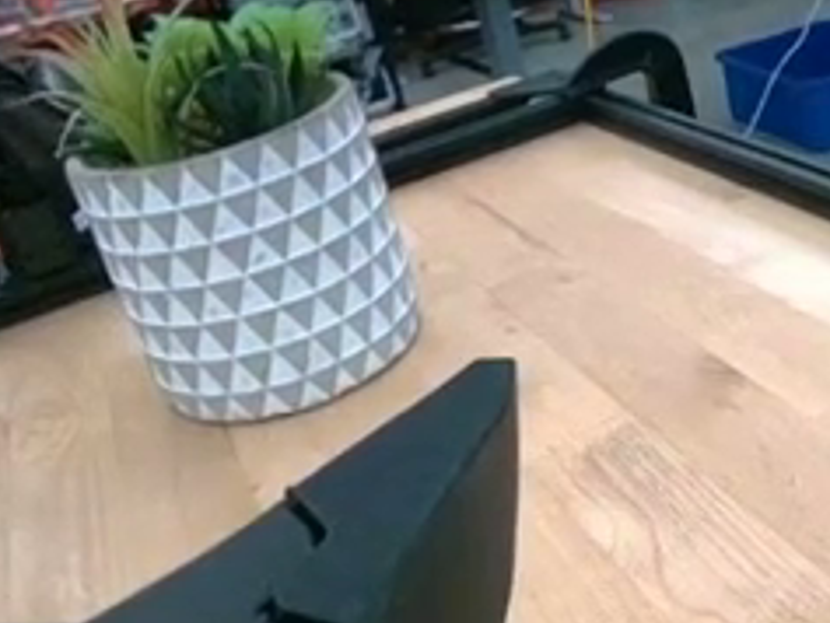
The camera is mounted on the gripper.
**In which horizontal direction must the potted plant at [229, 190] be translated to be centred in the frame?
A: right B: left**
A

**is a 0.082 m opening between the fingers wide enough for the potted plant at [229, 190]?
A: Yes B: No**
B

